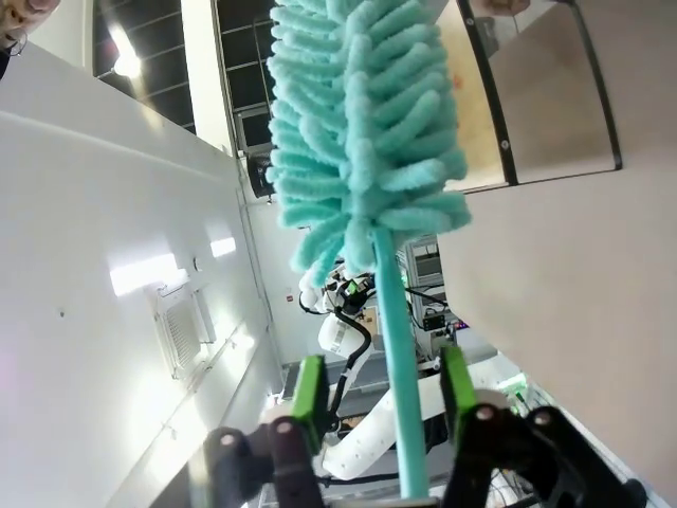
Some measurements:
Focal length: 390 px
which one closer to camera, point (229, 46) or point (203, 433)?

point (203, 433)

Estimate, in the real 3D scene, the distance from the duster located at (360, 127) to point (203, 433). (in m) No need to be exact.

3.3

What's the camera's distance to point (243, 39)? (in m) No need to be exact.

5.2

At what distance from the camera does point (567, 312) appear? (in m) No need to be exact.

0.5

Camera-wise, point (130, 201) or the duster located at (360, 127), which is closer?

duster located at (360, 127)

